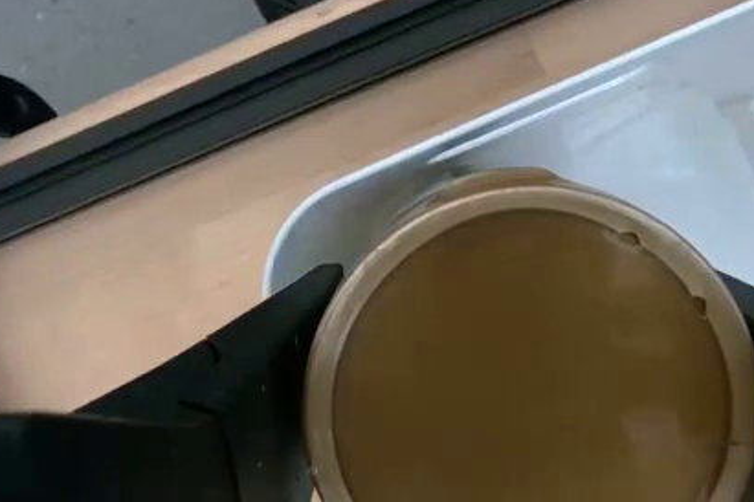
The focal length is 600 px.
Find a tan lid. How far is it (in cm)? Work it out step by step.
Pixel: (534, 363)
Opposite edges: (318, 337), (749, 337)
Apparent size = 749 - 318 = 431 px
True size ≈ 5.6 cm
Depth = focal length · true size / apparent size = 600 · 5.6 / 431 = 7.8 cm
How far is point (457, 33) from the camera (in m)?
0.18
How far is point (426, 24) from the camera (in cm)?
18.0
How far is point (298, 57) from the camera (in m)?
0.18
